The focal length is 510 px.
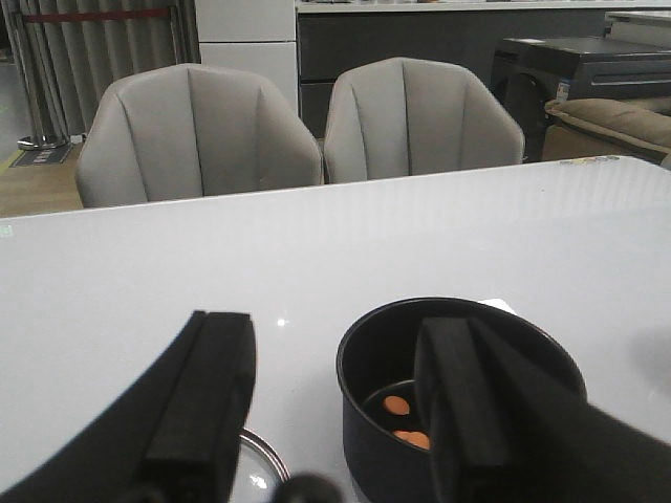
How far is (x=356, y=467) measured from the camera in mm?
366

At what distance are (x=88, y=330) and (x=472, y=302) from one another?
39.6cm

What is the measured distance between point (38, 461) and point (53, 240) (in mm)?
402

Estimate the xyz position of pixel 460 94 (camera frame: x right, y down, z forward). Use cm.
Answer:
(29.8, -32.0, 123.6)

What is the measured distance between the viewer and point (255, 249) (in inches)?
27.83

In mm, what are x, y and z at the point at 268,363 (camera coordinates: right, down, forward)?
(-65, 130, 496)

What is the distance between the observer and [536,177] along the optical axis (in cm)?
95.9

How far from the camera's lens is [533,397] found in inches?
3.18

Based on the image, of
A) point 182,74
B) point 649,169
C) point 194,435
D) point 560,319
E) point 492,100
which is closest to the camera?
point 194,435

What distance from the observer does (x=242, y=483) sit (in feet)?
1.25

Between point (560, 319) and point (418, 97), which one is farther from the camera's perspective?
point (418, 97)

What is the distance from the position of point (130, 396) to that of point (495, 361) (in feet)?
0.20

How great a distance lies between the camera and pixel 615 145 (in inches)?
64.01

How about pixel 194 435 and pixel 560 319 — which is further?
pixel 560 319

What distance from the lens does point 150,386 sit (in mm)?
85

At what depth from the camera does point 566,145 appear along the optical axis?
182.9cm

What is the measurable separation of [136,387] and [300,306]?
0.51 meters

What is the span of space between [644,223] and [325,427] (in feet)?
2.02

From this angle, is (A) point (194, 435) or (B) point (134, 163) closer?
(A) point (194, 435)

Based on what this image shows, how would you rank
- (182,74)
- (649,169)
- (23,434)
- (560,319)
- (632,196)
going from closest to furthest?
(23,434) < (560,319) < (632,196) < (649,169) < (182,74)

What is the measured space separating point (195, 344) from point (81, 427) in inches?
16.08

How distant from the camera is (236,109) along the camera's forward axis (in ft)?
3.67

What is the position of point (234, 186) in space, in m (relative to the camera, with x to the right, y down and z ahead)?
(-0.229, -0.095, 1.152)
